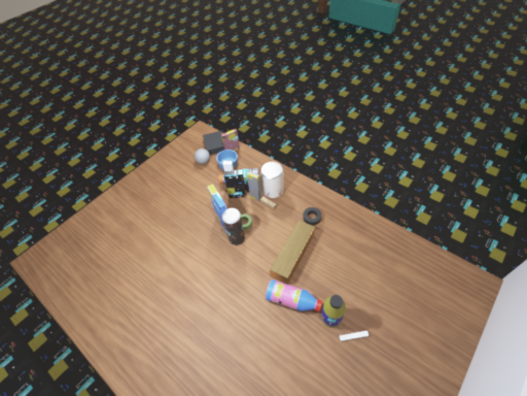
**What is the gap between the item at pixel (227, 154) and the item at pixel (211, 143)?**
3.1 cm

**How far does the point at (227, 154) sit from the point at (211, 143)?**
8.4 cm

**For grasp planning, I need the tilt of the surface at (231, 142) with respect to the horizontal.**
90°

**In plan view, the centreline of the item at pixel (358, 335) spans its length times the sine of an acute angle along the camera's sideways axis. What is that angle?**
86°

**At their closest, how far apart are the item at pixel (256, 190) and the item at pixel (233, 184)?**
1.5 cm

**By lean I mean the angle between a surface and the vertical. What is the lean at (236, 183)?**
0°

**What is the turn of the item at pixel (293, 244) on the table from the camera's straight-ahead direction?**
34°

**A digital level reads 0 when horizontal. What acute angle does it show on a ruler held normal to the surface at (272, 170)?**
89°

